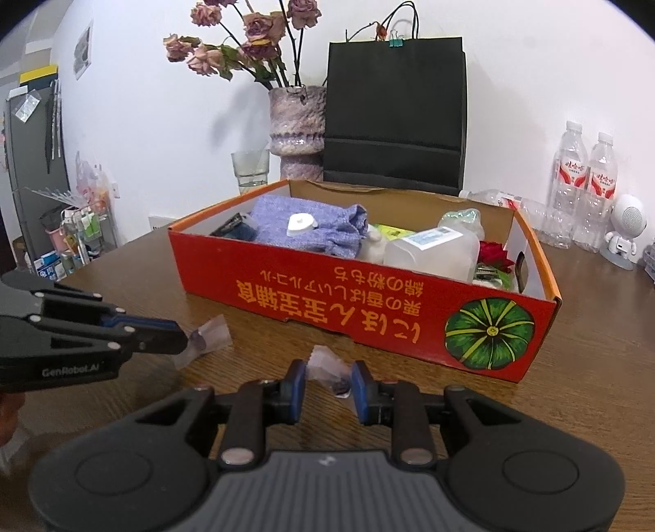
how far away is the point at (242, 424) from the camera in this shot
[inches] Roughly is fine. Answer: approx. 3 inches
What is the distance between the camera and the point at (466, 366) in inches? Roughly is fine. Answer: approx. 8 inches
Roughly how far is the point at (272, 145) from the point at (466, 366) in the actual scene in inches? Roughly is fine. Answer: approx. 23 inches
which one is more distant the point at (469, 481) or the point at (467, 237) Answer: the point at (467, 237)
